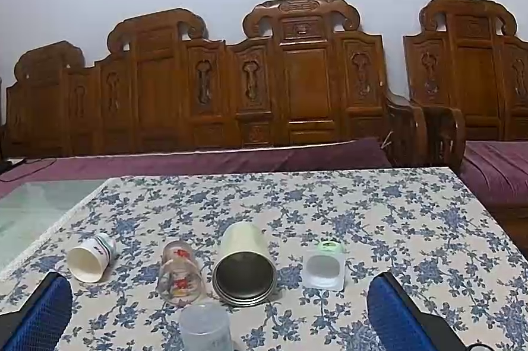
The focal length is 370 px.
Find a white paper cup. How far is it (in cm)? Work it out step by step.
Location: (91, 259)
Edges: (83, 241), (103, 275)
Size in pixels = sqrt((103 - 83)**2 + (275 - 241)**2) = 39 px
Physical size ~ 6.7 cm
Depth = focal length * physical size / size in pixels = 370 * 6.7 / 39 = 63.6 cm
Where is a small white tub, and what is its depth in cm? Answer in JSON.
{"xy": [323, 268], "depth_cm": 50.6}
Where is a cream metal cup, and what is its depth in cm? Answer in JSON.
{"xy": [244, 264], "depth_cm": 51.9}
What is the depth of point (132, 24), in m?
1.690
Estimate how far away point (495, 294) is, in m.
0.407
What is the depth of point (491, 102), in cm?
129.7
